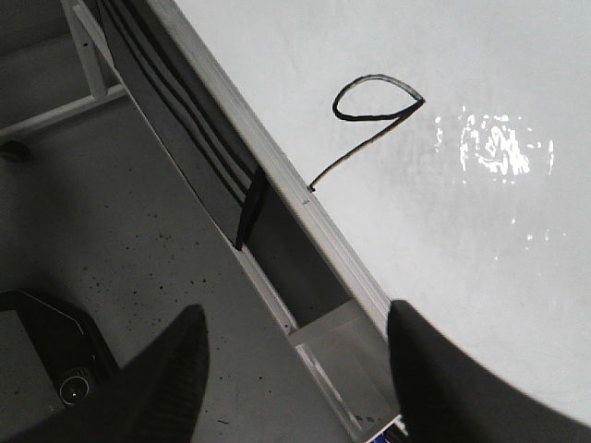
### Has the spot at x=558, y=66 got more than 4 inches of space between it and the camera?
Yes.

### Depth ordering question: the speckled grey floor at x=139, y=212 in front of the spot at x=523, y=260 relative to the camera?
No.

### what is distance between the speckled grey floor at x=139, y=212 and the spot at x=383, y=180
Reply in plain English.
That's roughly 38.7 inches.

